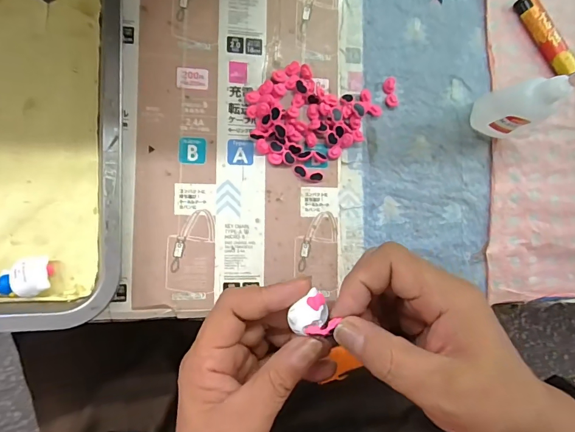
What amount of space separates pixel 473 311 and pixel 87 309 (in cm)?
23.9

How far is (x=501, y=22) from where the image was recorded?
33.5cm

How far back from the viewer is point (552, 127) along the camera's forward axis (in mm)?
341

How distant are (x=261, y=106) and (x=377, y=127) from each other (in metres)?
0.097

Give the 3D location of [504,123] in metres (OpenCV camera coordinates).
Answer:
(0.173, -0.073, 0.303)

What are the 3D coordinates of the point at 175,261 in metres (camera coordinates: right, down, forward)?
(-0.083, 0.034, 0.292)

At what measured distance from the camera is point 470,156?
1.076ft

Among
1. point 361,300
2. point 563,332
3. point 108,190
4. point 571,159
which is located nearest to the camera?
point 361,300

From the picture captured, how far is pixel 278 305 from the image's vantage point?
9.20 inches

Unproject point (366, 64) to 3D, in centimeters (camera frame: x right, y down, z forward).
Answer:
(6.6, -12.6, 32.0)

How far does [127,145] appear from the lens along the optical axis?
291 mm

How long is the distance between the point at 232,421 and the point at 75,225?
6.81 inches

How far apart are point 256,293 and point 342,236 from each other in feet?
0.340

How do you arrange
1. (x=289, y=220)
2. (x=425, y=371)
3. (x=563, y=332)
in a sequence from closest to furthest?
(x=425, y=371), (x=289, y=220), (x=563, y=332)

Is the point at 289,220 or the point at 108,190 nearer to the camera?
the point at 108,190

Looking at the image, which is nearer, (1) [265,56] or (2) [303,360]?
(2) [303,360]

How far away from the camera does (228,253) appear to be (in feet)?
0.976

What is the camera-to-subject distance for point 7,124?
28.1 cm

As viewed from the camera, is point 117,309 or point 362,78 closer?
point 117,309

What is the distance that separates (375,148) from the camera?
316 millimetres

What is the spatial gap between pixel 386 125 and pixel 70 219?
25.1 centimetres

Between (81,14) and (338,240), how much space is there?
0.256m

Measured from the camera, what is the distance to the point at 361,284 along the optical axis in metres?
0.218
